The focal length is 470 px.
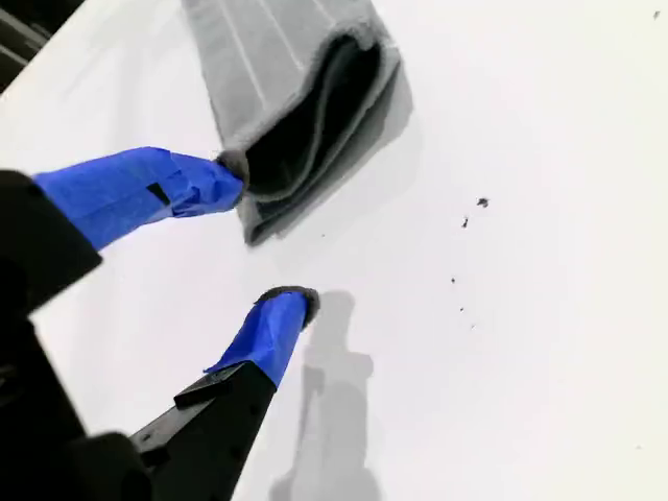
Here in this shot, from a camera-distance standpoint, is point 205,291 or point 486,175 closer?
point 486,175

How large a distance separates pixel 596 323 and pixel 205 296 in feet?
0.551

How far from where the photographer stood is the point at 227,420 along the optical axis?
9.1cm

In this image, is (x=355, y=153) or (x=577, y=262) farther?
(x=355, y=153)

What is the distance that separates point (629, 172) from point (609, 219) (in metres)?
0.015

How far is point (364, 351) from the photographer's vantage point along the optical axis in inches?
6.38

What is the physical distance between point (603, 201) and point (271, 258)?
5.12 inches

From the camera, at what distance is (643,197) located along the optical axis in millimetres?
128

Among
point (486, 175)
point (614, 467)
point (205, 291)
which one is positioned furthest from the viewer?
point (205, 291)

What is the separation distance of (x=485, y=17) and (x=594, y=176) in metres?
0.085

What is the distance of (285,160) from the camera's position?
0.642ft

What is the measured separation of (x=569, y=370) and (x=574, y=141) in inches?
2.73

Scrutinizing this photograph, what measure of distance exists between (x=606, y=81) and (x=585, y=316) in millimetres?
74

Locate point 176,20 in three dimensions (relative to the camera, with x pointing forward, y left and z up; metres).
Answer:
(0.415, 0.141, 0.201)

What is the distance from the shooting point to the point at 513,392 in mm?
129

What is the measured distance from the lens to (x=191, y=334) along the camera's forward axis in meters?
0.223

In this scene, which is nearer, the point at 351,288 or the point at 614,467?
the point at 614,467

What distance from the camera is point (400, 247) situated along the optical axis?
6.68 inches

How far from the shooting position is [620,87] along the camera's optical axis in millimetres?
142

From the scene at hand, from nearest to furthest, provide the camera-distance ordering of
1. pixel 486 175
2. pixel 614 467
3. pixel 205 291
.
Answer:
1. pixel 614 467
2. pixel 486 175
3. pixel 205 291

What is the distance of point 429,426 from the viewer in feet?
0.456

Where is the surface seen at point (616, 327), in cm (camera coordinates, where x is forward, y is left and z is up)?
(12.0, -7.1, -2.0)

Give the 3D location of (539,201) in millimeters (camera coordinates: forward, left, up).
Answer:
(145, -62, 15)
